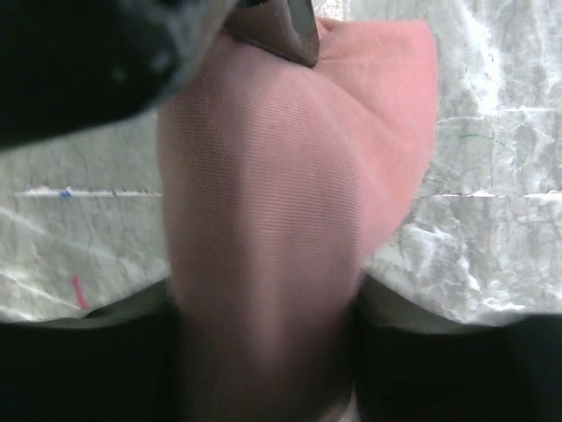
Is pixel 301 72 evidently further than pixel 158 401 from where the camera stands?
Yes

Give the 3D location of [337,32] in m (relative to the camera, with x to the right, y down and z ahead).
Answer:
(0.018, -0.065, 0.126)

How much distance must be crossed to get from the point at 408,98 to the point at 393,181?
0.111ft

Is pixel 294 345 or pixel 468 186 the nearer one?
pixel 294 345

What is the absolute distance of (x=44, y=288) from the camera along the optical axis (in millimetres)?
158

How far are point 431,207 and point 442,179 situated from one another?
0.041ft

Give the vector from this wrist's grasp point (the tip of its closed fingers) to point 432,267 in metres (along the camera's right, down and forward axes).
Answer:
(0.071, 0.008, 0.007)

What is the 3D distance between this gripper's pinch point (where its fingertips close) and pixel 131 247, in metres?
0.065

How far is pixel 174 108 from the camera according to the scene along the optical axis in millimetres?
76

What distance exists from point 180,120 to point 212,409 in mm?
76

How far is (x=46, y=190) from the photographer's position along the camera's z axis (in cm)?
14.8

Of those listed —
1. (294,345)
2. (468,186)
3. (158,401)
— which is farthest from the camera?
(468,186)

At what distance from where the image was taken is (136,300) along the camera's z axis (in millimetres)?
86

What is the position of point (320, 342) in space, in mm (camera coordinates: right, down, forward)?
(9, 37, 97)

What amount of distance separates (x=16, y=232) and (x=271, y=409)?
0.137m

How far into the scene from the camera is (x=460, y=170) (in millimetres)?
146

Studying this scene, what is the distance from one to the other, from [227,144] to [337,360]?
6.9 centimetres

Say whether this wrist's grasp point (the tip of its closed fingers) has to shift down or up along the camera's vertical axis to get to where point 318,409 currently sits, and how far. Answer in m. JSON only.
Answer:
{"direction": "down", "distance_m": 0.040}

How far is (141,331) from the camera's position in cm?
6.4

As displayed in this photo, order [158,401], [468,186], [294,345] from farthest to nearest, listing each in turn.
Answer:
[468,186], [294,345], [158,401]

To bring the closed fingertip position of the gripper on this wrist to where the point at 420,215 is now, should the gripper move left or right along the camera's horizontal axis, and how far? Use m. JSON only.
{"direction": "right", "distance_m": 0.063}

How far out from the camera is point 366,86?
117mm

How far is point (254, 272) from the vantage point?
8.7 centimetres

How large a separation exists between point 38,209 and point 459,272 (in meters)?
0.190

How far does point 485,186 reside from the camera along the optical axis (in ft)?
0.486

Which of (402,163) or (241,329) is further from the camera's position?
(402,163)

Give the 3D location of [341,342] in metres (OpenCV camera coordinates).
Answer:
(0.015, 0.038, 0.099)
